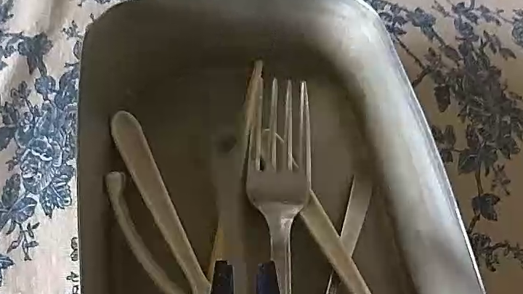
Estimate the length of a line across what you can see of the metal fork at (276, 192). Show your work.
Actual size ≈ 2.6 cm
Endpoints: (246, 192), (309, 192)
Apparent size = 309 − 246 = 63 px
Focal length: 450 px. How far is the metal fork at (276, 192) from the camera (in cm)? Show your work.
Distance = focal length × actual size / apparent size = 450 × 2.6 / 63 = 18.6 cm
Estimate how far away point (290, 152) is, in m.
0.19
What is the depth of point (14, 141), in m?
0.20
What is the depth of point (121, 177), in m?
0.18
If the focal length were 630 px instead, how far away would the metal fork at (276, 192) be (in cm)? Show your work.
Distance = focal length × actual size / apparent size = 630 × 2.6 / 63 = 26.0 cm
